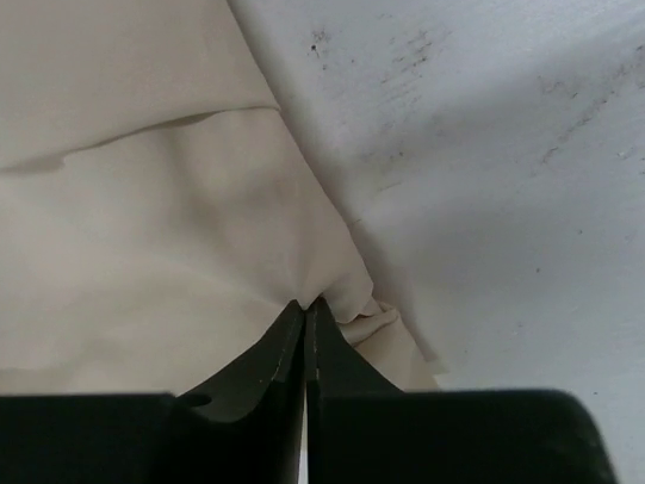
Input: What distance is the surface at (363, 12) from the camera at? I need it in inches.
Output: 5.4 in
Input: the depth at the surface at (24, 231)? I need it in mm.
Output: 215 mm
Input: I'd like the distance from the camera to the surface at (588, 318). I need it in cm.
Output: 14.3 cm
